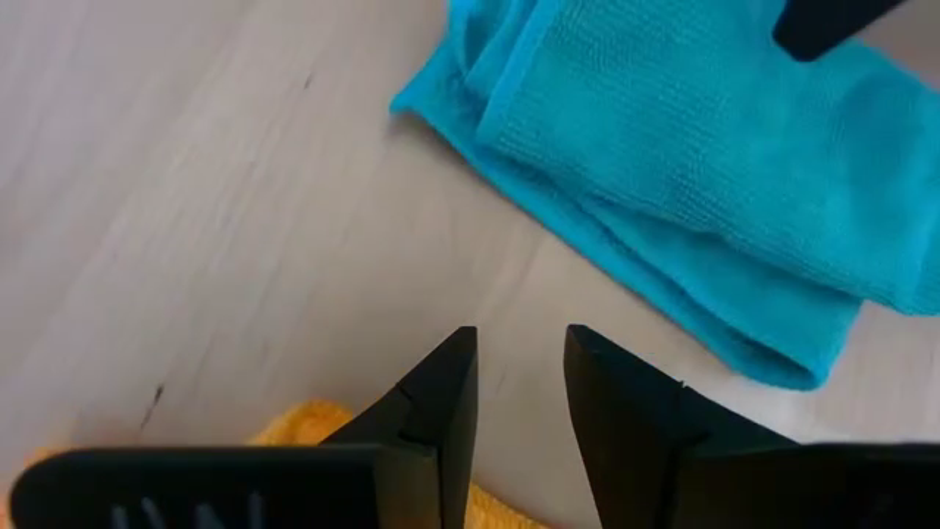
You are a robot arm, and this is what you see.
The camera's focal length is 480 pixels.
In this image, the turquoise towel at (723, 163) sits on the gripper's right.
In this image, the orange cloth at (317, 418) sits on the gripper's left.
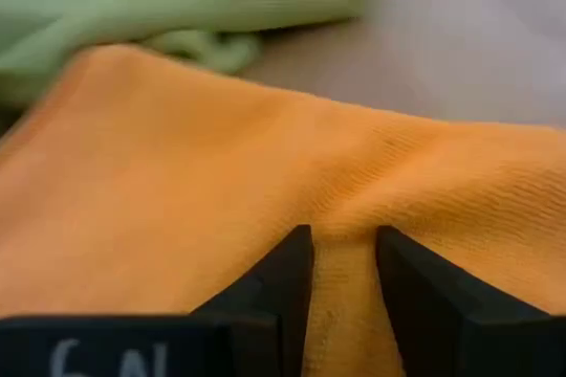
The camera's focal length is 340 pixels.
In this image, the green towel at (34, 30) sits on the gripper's left.
